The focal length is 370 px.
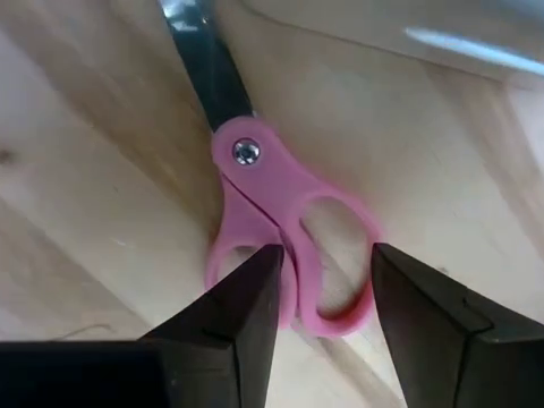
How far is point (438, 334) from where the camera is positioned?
0.232 ft

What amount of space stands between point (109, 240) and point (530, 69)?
0.131 metres

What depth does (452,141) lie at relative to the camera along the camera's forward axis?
0.352 ft

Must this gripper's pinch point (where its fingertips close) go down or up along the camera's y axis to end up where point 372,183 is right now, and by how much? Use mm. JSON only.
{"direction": "up", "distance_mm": 25}

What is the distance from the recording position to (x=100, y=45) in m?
0.093

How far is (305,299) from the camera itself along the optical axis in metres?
0.112

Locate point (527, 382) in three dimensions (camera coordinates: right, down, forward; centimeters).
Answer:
(3.4, 2.4, 4.7)

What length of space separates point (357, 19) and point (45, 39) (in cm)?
7.7

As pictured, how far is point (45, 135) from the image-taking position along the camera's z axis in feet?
0.324

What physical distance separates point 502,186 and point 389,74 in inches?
2.09

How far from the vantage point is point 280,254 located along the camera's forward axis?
0.100m

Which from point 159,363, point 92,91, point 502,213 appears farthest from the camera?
point 502,213

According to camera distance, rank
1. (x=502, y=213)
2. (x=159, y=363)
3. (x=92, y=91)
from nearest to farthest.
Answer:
(x=159, y=363), (x=92, y=91), (x=502, y=213)

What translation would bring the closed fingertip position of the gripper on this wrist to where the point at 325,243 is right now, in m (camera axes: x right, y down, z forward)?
(-0.002, -0.007, 0.003)

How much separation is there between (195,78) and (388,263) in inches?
2.74

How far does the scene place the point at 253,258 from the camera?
95mm

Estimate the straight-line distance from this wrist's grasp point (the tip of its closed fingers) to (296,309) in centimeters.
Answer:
1.9

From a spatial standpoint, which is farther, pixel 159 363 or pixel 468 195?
pixel 468 195

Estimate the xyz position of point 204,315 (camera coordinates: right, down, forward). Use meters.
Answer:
(-0.012, 0.020, 0.067)

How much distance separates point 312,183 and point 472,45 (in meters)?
0.058

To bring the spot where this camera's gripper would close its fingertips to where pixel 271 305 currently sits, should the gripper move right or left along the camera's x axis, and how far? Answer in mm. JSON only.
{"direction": "left", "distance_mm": 18}

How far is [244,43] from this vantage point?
9.5 centimetres

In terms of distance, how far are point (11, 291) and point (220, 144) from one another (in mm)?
76

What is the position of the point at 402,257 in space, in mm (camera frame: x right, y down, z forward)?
(34, 14, 95)

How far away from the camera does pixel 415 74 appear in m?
0.100
